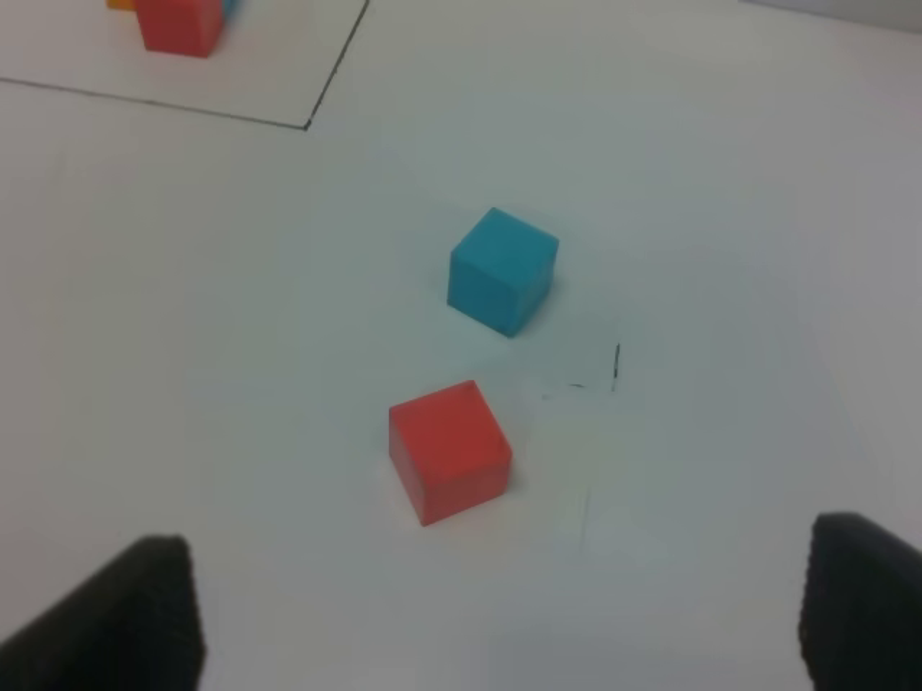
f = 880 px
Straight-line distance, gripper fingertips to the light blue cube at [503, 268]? 11.9in
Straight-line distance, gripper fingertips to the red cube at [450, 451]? 9.2in
